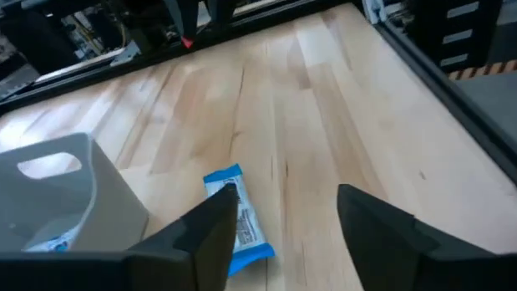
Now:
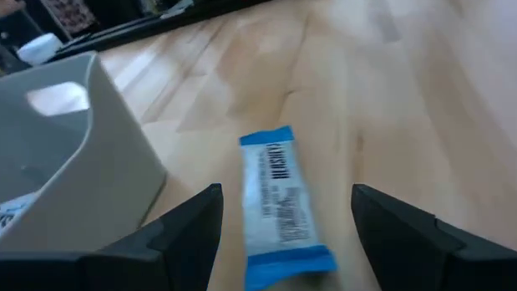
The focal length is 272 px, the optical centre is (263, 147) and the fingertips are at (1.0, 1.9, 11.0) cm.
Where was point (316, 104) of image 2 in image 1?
[255, 143]
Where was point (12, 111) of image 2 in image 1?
[9, 181]
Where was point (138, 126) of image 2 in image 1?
[121, 177]
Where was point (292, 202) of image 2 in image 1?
[245, 219]
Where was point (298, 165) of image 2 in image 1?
[246, 193]
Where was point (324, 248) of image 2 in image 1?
[267, 245]
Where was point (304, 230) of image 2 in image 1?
[254, 236]
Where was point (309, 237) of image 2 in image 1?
[258, 240]
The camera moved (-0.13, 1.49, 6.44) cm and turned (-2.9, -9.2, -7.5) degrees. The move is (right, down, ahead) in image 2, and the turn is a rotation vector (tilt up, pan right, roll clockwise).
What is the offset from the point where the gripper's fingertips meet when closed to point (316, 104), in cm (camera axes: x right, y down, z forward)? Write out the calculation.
Match in image 1: (255, 143)
Lens distortion: small
With the camera's turn undone = (255, 143) rotated by (2.9, 9.2, 7.5) degrees = (300, 131)
Parallax in y = 131 - 104 = 27 px
Pixels from centre = 131 - 147 = -16 px
Depth = (focal length * move down - pixels from centre * move ahead) / parallax = (272 * 1.49 - (-16) * 6.44) / 27 = (405.28 - (-103.04)) / 27 = 508.32 / 27 = 18.8 cm
Right of the camera = (x - centre x) * depth / focal length = (316 - 263) * 18.8 / 272 = 3.7 cm
Down from the camera = (y - centre y) * depth / focal length = (104 - 147) * 18.8 / 272 = -3.0 cm
From the fingertips = (right, down, depth) - fingertips = (3.7, -3.0, 18.8) - (1.0, 1.9, 11.0) = (2.7, -4.9, 7.8) cm
Between the fingers? no
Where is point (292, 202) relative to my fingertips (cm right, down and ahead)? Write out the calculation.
Match in image 1: (245, 219)
Lens distortion: small
With the camera's turn undone = (245, 219) rotated by (2.9, 9.2, 7.5) degrees = (280, 204)
Parallax in x = 280 - 292 = -12 px
Pixels from centre = 280 - 263 = 17 px
Depth = (focal length * move right - pixels from centre * move ahead) / parallax = (272 * (-0.13) - 17 * 6.44) / (-12) = (-35.36 - 109.48) / (-12) = -144.84 / (-12) = 12.1 cm
Right of the camera = (x - centre x) * depth / focal length = (292 - 263) * 12.1 / 272 = 1.3 cm
Down from the camera = (y - centre y) * depth / focal length = (202 - 147) * 12.1 / 272 = 2.4 cm
From the fingertips = (right, down, depth) - fingertips = (1.3, 2.4, 12.1) - (1.0, 1.9, 11.0) = (0.3, 0.5, 1.1) cm
Between the fingers? maybe
